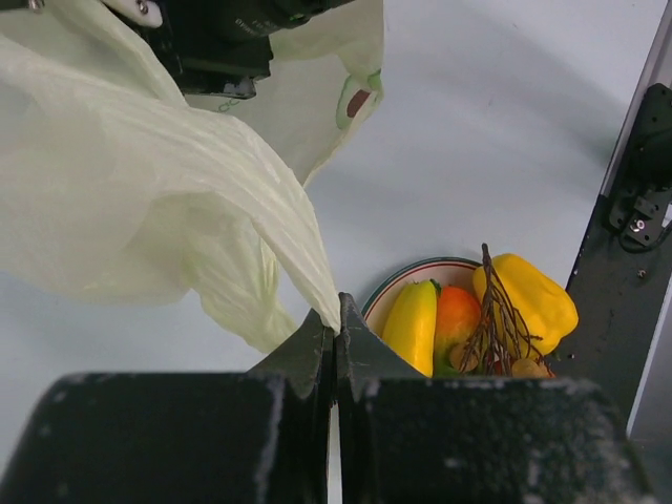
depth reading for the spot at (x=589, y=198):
45.8 cm
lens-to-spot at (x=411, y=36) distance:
43.3 cm
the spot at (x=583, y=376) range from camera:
42.5 cm
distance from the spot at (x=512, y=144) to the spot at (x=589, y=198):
11.2 cm
